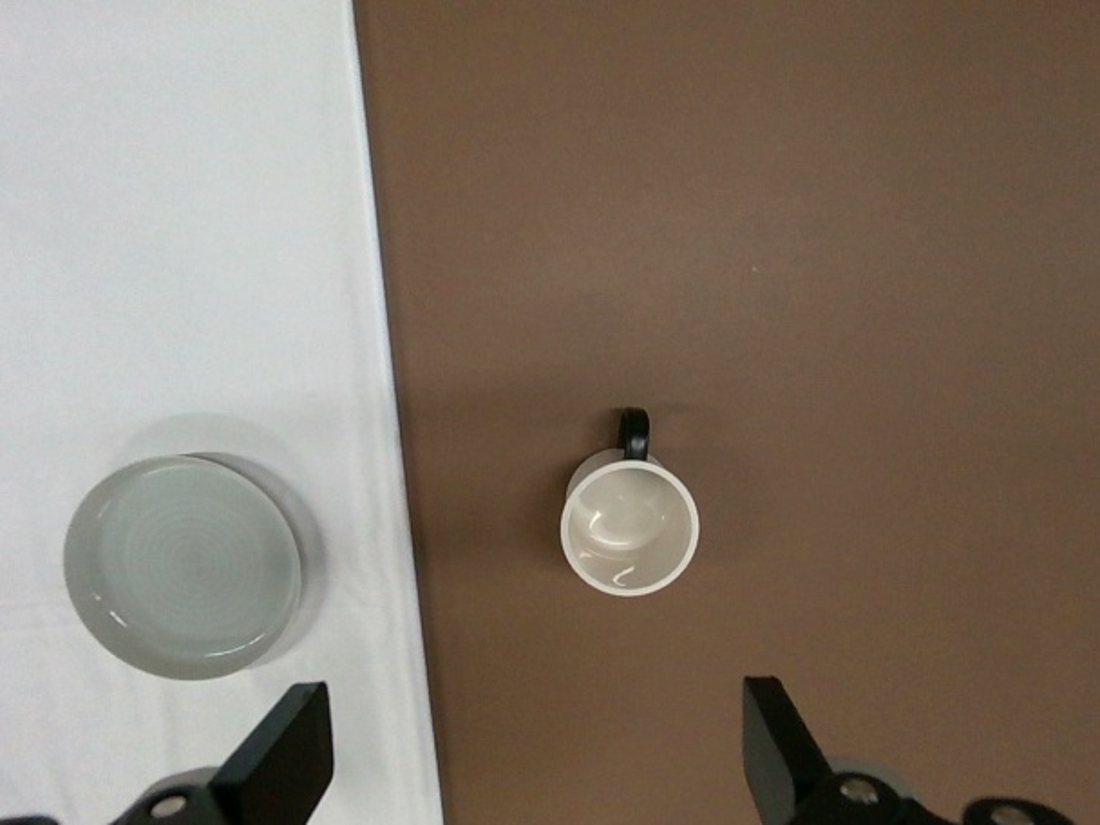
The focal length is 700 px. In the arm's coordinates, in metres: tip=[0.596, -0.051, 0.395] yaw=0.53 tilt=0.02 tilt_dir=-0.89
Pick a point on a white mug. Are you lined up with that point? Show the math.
White mug: pixel (630, 529)
Going straight down, the gripper lands at: (563, 445)
Gap right in the picture ≈ 0.054 m
Gap up in the picture ≈ -0.069 m
Picture right, in the arm's axes = (cos(yaw), sin(yaw)) = (cos(0.53), sin(0.53)) = (0.863, 0.506)
Picture up, in the arm's axes = (-sin(yaw), cos(yaw)) = (-0.506, 0.863)
Move = gap right · picture right + gap up · picture up = 0.054 · (0.863, 0.506) + (-0.069) · (-0.506, 0.863) = (0.082, -0.032) m
Goal = tip + move = (0.596, -0.051) + (0.082, -0.032) = (0.678, -0.083) m
Length of the move = √(0.082² + (-0.032)²) = 0.088 m
Lined up (within 0.02 m)? 0.088 ≥ 0.02, so no
